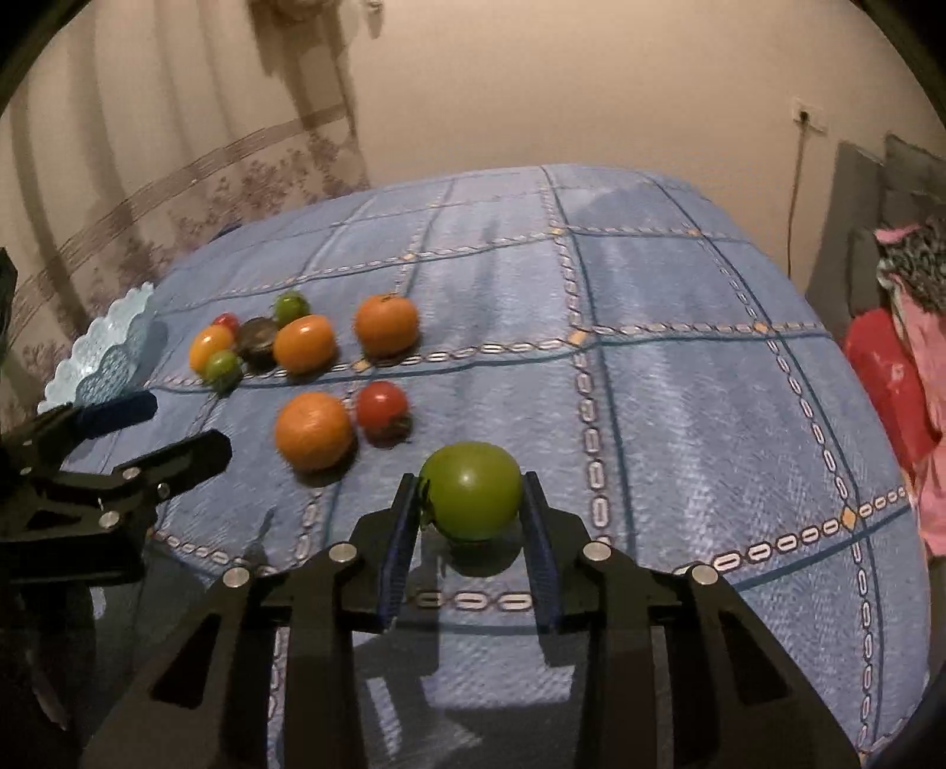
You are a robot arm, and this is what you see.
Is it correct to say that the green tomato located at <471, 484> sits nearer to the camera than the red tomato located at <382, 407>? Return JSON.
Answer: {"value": "yes"}
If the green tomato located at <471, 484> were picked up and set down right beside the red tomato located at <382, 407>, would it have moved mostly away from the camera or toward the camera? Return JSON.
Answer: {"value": "away from the camera"}
